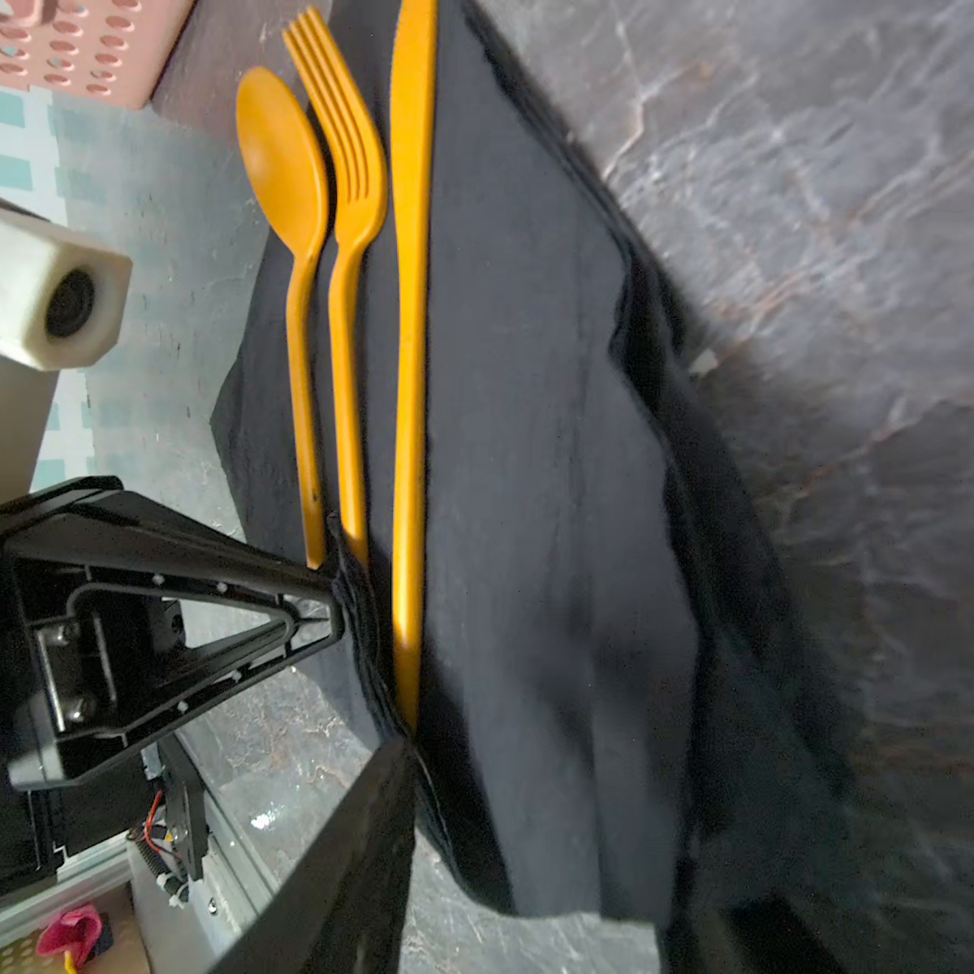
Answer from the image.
Judging by the picture, is the fork at (x=312, y=49) right of the gripper or left of it?
a: right
b: left

b

Hey, the gripper's getting a bit close to the spoon at (x=286, y=167) — which way should it scoot sideways to back off?
a: left
b: right

b

